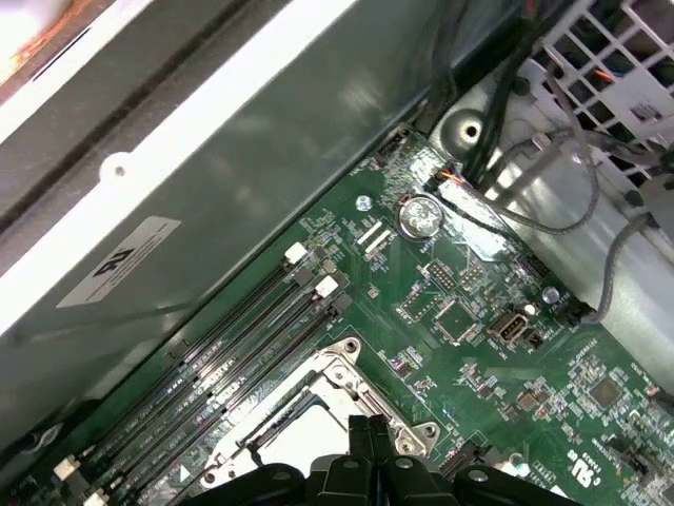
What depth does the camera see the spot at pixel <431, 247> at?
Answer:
Around 0.20 meters
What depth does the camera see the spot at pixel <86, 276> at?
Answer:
Around 0.09 meters
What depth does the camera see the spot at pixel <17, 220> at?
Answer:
Around 0.06 meters
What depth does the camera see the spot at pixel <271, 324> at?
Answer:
Around 0.20 meters
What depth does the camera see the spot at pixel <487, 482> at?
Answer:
Around 0.10 meters
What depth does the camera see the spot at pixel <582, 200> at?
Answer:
Around 0.21 meters
